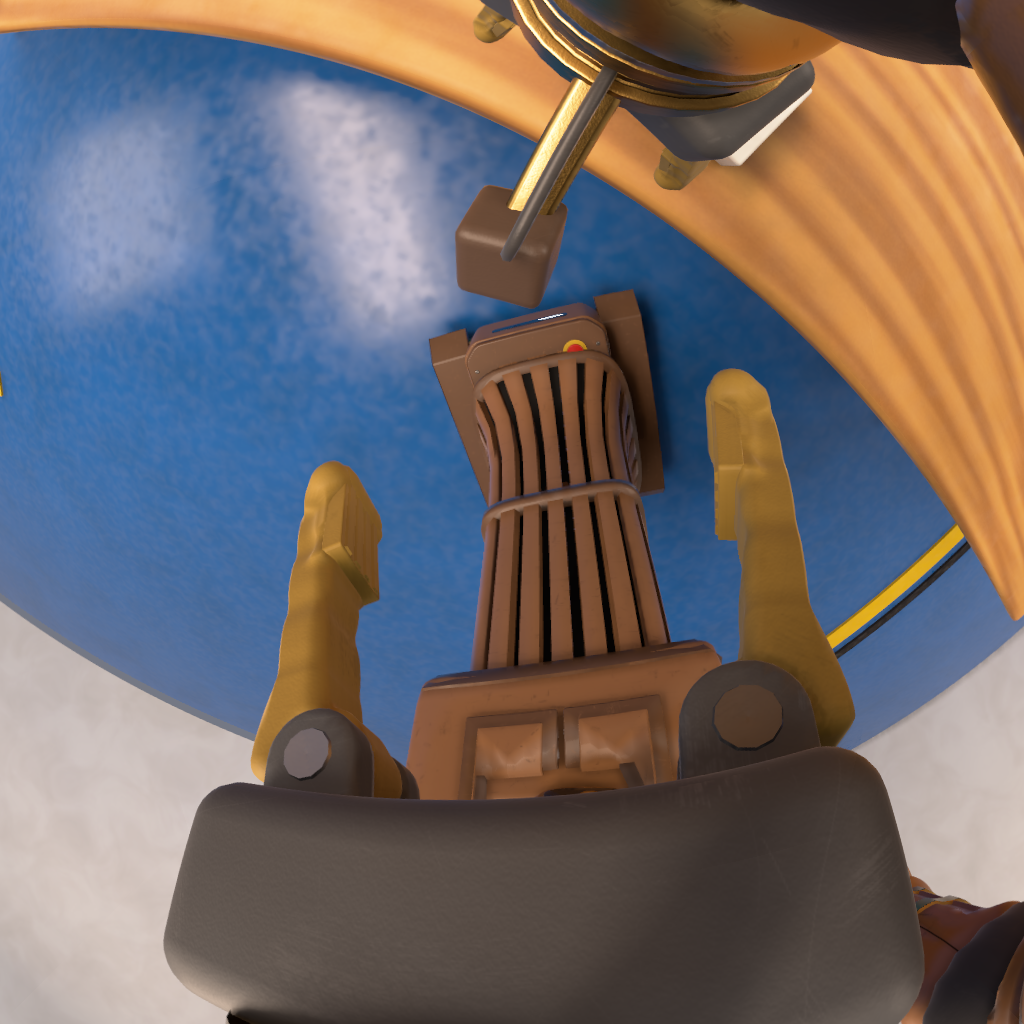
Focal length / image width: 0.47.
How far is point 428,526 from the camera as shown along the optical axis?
4.843 ft

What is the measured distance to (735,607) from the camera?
1.697 metres

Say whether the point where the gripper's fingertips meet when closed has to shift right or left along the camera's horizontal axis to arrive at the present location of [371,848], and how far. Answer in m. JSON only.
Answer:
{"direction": "left", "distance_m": 0.019}

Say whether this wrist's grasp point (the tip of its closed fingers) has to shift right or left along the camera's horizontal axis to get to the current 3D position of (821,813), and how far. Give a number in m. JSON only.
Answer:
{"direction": "right", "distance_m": 0.023}

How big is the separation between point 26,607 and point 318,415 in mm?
3390

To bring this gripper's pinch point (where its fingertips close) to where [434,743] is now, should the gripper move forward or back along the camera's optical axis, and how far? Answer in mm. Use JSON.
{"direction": "forward", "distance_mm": 301}

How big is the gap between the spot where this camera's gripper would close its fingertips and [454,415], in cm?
97.6

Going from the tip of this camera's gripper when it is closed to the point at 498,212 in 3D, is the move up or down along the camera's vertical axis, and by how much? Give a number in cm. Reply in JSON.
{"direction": "up", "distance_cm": 5.6}

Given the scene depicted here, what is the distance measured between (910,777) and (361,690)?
157.64 inches

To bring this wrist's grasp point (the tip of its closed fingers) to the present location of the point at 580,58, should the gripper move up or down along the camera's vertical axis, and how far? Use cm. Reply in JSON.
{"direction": "up", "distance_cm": 8.0}

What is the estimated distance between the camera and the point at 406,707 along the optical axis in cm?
229.4

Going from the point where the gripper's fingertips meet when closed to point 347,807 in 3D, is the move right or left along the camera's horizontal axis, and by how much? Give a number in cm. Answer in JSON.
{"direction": "left", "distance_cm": 2.4}

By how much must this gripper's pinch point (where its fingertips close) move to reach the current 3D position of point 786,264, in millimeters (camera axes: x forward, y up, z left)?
(160, 177, -210)

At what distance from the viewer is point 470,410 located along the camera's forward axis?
3.203 ft

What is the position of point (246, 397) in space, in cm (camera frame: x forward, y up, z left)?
(119.0, 32.7, 75.8)

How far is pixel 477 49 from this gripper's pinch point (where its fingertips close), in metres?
0.302

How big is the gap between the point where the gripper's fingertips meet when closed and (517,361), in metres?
0.837

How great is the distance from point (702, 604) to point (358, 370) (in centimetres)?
143.1

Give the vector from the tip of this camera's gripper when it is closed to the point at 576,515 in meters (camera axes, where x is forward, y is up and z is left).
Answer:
(0.539, -0.022, -0.087)

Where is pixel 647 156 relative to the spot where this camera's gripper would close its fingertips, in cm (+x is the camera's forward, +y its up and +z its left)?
(12.2, 22.9, -8.9)
